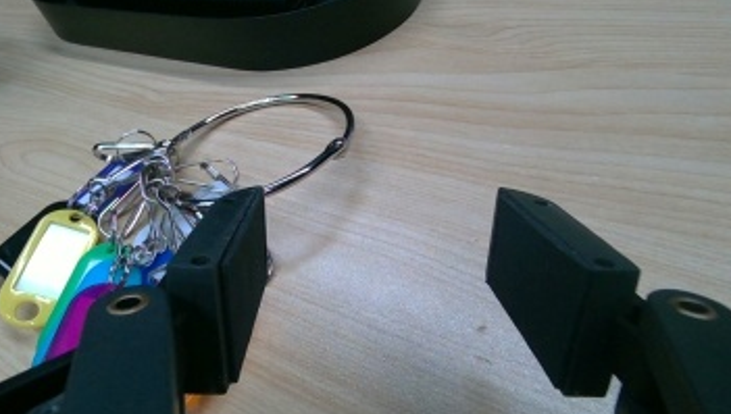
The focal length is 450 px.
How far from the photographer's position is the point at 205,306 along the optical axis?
0.069 m

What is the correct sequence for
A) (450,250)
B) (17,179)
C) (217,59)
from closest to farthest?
(450,250) → (17,179) → (217,59)

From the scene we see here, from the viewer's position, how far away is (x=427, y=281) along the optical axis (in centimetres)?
14.5

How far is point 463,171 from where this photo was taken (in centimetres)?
17.3

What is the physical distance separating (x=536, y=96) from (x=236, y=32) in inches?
5.78

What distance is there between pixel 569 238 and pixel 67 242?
0.170 m

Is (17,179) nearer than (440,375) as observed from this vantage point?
No

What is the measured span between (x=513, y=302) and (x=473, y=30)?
18.1 centimetres

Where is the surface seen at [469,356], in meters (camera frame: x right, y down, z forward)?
(0.029, 0.042, 0.128)

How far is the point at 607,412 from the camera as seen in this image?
0.378 ft

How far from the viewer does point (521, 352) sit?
12.7 centimetres

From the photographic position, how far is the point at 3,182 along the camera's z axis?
0.211 m

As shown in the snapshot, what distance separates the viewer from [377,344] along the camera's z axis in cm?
13.4

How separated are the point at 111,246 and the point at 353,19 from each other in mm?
153

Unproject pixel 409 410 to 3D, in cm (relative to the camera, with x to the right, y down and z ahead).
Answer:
(1.1, 5.4, 12.1)

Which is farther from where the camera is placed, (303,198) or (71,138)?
(71,138)

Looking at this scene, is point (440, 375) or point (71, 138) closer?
point (440, 375)

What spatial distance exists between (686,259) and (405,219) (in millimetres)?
85

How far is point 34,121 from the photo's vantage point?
0.794 feet

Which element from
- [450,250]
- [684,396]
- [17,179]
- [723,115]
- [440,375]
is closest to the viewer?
[684,396]

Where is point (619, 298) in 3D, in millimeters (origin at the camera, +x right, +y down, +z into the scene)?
(39, 14, 72)

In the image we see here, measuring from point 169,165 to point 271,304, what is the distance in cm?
7.3

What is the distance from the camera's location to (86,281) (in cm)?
15.1
